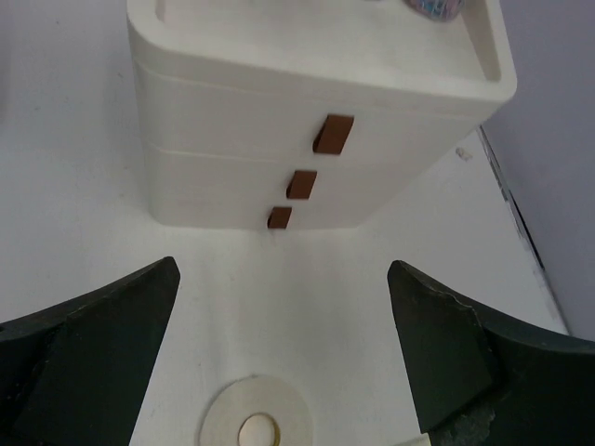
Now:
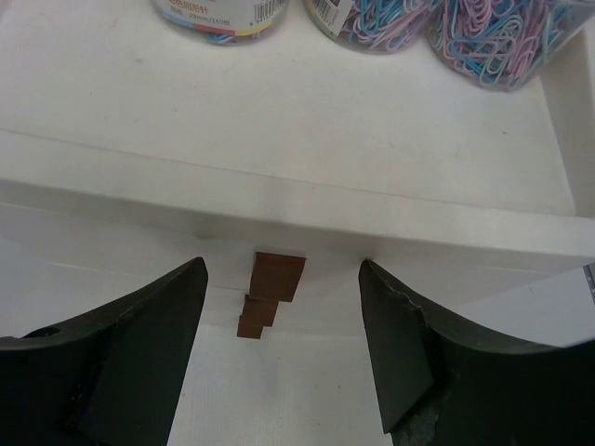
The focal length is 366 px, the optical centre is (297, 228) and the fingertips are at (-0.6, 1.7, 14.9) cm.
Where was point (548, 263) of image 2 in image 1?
[479, 108]
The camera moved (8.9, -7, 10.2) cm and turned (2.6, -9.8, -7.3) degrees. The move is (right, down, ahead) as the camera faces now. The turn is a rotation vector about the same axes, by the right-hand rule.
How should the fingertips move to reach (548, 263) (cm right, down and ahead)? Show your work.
Match in image 1: (479, 108)
Lens distortion: small
Without the rotation = (479, 108) rotated by (-2.6, 9.8, 7.3) degrees = (577, 144)
Parallax in y = 144 - 263 = -119 px
Pixels from centre = 144 - 228 = -84 px
Depth = (focal length * move down - pixels from centre * move ahead) / parallax = (366 * (-7) - (-84) * 10.2) / (-119) = (-2562 - (-856.8)) / (-119) = -1705.2 / (-119) = 14.3 cm
Right of the camera ~ 10.0 cm
Down from the camera ~ 1.4 cm
Offset = (right, down, depth) - fingertips = (10.0, 1.4, 14.3) - (-0.6, 1.7, 14.9) = (10.6, -0.3, -0.6) cm
Between the fingers? no
